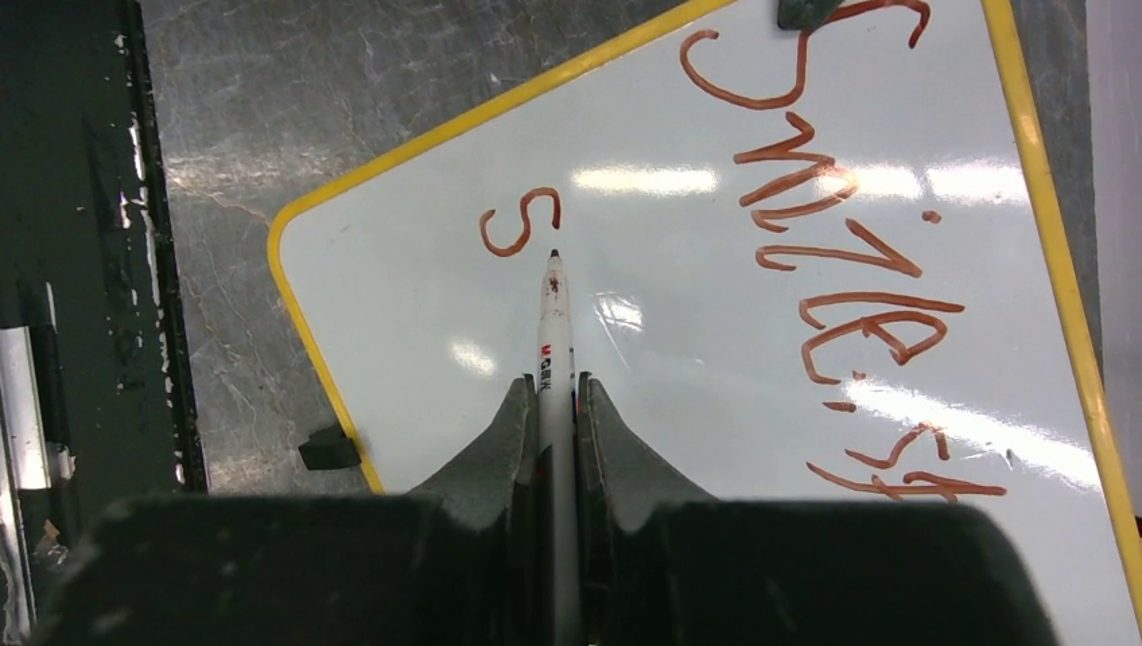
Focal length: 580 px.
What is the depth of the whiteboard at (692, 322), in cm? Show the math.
Real size: about 28.9 cm
Opposite edges: (296, 322), (1084, 322)
Apparent size = 1084 - 296 = 788 px
Distance from the camera = focal length * real size / apparent size = 580 * 28.9 / 788 = 21.3 cm
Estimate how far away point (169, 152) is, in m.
0.263
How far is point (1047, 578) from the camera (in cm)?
19.7
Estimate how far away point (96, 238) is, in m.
0.254
